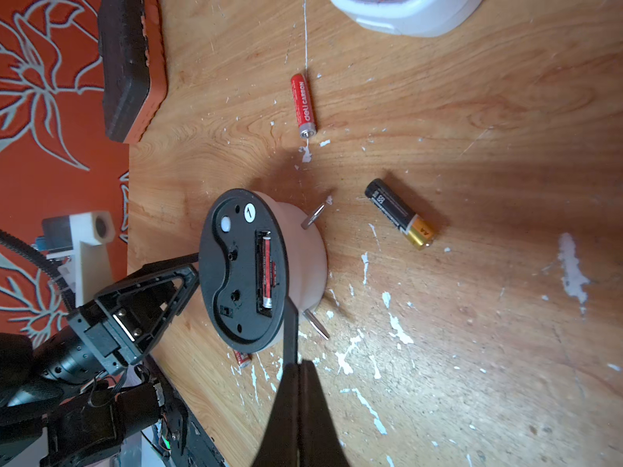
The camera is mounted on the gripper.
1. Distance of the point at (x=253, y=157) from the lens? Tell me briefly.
The camera sees the point at (x=253, y=157) at a depth of 11 inches.
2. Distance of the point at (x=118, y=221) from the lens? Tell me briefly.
The camera sees the point at (x=118, y=221) at a depth of 25 inches.
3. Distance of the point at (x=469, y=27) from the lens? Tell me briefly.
The camera sees the point at (x=469, y=27) at a depth of 6 inches.
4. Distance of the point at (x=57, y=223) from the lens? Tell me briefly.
The camera sees the point at (x=57, y=223) at a depth of 9 inches.
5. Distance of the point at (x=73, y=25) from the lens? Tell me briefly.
The camera sees the point at (x=73, y=25) at a depth of 21 inches.
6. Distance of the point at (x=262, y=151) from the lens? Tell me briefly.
The camera sees the point at (x=262, y=151) at a depth of 10 inches.
